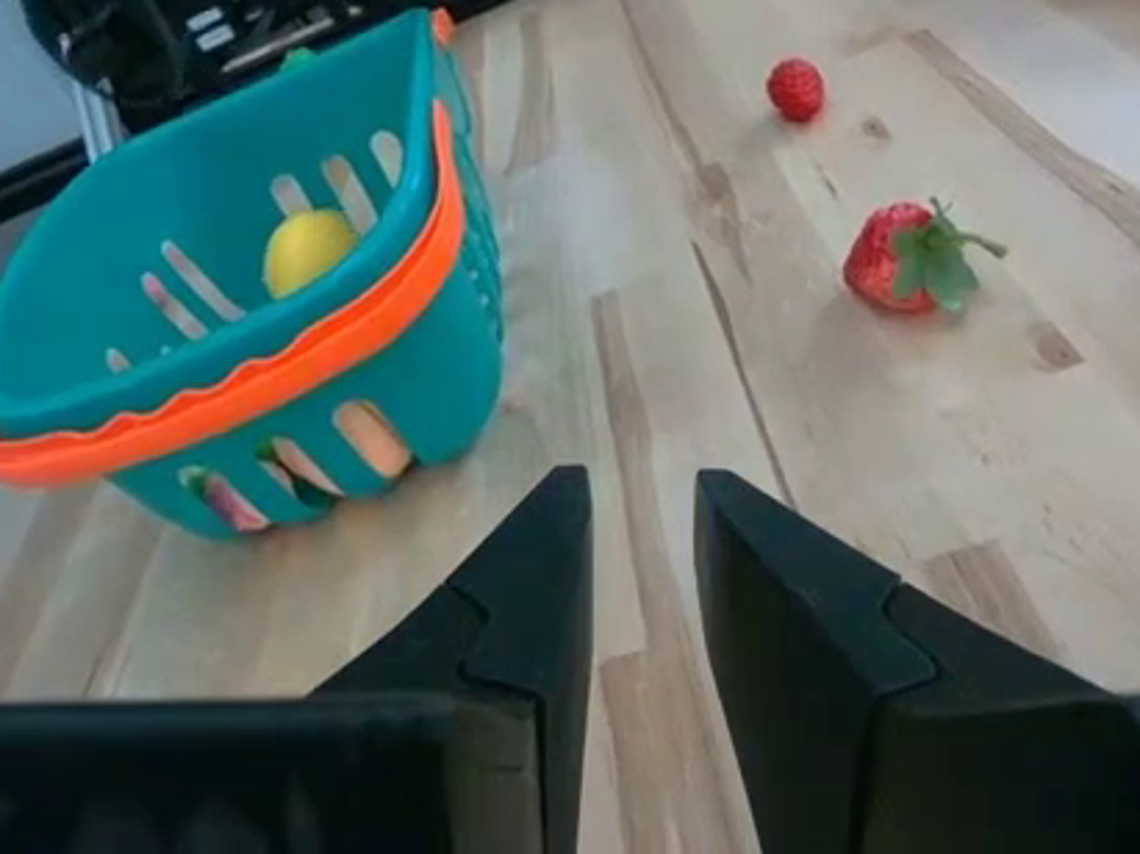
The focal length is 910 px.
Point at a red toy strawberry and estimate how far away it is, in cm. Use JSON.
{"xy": [905, 273], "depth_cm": 26.7}
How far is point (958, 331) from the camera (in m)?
0.269
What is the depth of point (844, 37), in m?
0.437
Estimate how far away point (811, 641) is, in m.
0.072
